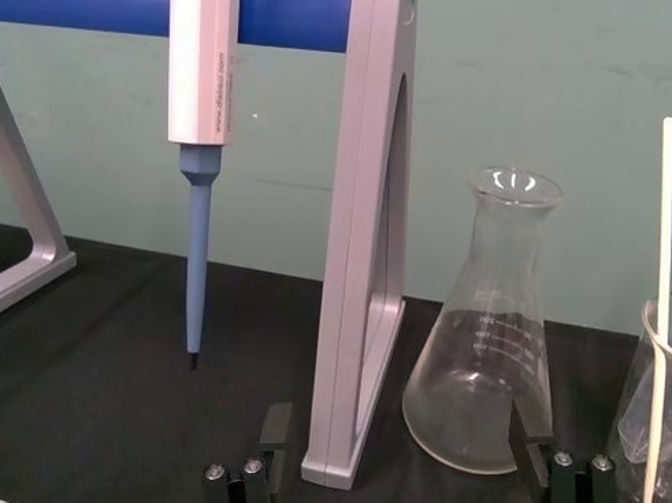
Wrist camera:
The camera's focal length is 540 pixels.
**If you measured straight from the cone flask located at (482,332) to pixel (104,465) with a ruler, what would you get (millimetres)? Roughly is fine.**
205

**Is pixel (427,170) farther from the camera than pixel (456,382), or is it the other way around?**
pixel (427,170)

**depth of the cone flask located at (482,332)
Report lengths in millimetres. Roughly is fine.**
252

**Compare the depth of pixel (661,442) and pixel (240,447); which is closer to the camera?**
pixel (661,442)

**Range to the thin cream stick located at (663,306) (millimetres)? Roughly is fine.**
254

**How far is pixel (104,465) from where the picture was taken (millimetres)? Roughly is fine.**
289

**Which object has the greater depth, pixel (434,267) or pixel (364,330)?**
pixel (434,267)

**distance the thin cream stick located at (663,306) and pixel (456,382)
Report lengths in millimetres. Roughly is fine.**
108

